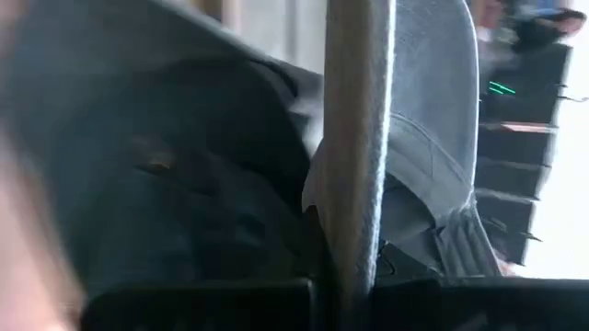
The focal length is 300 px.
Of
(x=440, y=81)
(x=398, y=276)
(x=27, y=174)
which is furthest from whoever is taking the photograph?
(x=27, y=174)

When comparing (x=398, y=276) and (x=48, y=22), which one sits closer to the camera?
(x=398, y=276)

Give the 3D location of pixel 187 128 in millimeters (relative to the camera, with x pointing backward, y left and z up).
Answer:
(-230, 87, 29)

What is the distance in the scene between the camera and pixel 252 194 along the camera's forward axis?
0.743ft

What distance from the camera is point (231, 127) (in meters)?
0.23

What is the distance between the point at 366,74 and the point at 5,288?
0.913ft

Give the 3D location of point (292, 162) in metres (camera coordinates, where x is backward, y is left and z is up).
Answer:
(-0.226, 0.005, 0.003)

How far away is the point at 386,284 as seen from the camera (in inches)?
2.12

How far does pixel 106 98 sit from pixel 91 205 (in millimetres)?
79

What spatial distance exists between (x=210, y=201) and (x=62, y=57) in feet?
0.43

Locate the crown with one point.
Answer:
(433, 156)

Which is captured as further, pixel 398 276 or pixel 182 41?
pixel 182 41

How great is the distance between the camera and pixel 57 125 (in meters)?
0.20

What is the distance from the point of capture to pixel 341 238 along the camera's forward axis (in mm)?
72

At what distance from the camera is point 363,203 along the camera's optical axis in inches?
2.68

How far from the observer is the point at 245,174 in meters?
0.23

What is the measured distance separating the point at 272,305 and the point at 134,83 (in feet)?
0.73

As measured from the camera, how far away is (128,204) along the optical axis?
218mm
